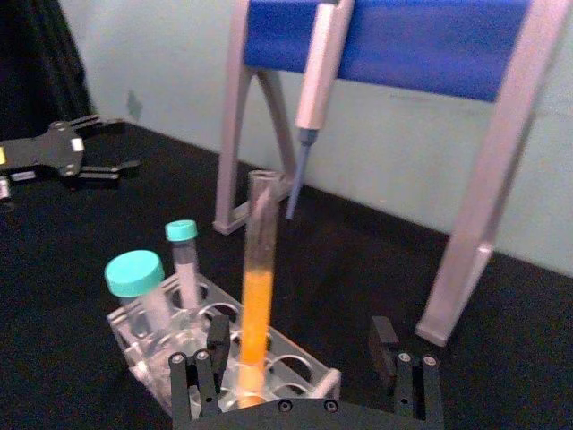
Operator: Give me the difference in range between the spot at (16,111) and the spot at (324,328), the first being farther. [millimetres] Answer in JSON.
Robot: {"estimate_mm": 507}
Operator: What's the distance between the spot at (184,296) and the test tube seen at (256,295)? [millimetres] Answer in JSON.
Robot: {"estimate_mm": 78}
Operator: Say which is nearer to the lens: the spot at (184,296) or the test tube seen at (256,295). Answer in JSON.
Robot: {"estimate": "test tube seen at (256,295)"}
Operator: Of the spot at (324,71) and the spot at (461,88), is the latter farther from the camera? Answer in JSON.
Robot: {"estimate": false}
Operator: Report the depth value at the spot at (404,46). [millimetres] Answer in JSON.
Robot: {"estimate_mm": 280}
